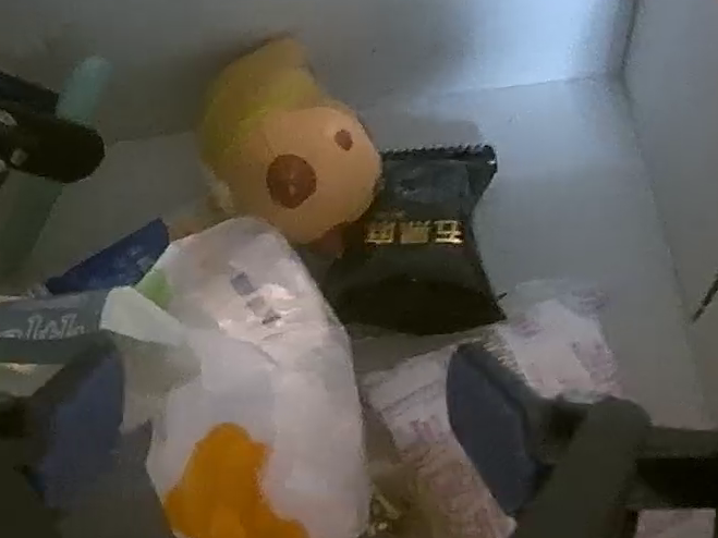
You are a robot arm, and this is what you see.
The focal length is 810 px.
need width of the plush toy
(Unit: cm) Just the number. 4.2
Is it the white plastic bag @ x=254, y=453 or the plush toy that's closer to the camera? white plastic bag
